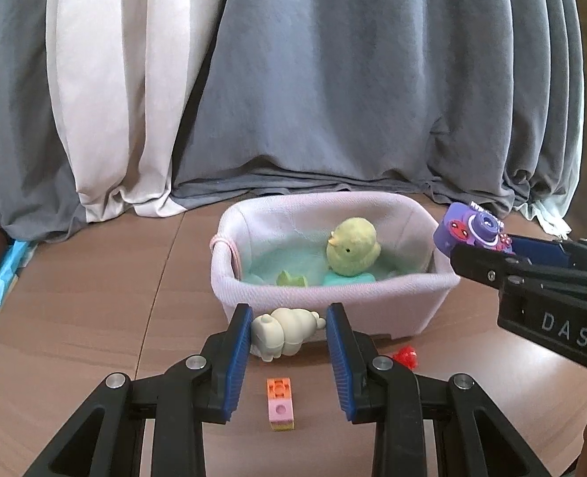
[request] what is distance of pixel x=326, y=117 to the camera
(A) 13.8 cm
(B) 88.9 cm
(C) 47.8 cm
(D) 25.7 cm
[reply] C
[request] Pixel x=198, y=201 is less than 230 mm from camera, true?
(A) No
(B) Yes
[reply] A
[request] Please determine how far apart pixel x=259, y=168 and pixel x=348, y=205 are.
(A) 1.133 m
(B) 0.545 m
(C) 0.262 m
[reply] C
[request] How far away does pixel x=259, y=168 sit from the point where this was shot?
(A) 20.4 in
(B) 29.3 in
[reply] A
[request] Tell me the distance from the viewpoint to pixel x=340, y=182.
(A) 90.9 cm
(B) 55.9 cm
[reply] B
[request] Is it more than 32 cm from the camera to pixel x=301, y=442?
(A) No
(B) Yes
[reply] A
